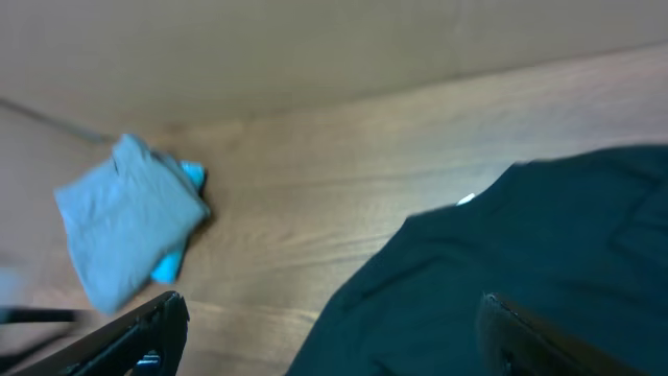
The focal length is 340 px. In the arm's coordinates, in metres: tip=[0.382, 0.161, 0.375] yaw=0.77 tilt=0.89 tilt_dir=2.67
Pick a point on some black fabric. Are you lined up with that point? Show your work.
Black fabric: at (555, 241)
Going straight down, the gripper lands at: (443, 324)
Gap right in the image ~ 0.143 m
Gap up in the image ~ 0.094 m
Image right, in the arm's axes = (cos(yaw), sin(yaw)) = (cos(0.77), sin(0.77)) = (0.718, 0.696)
Image up, in the arm's axes = (-sin(yaw), cos(yaw)) = (-0.696, 0.718)
Move = gap right * image right + gap up * image up = 0.143 * (0.718, 0.696) + 0.094 * (-0.696, 0.718) = (0.037, 0.167) m
Target = tip + move = (0.382, 0.161) + (0.037, 0.167) = (0.419, 0.328) m
Distance to move = sqrt(0.037**2 + 0.167**2) = 0.171 m
Lined up (within 0.02 m)? 0.171 >= 0.02, so no
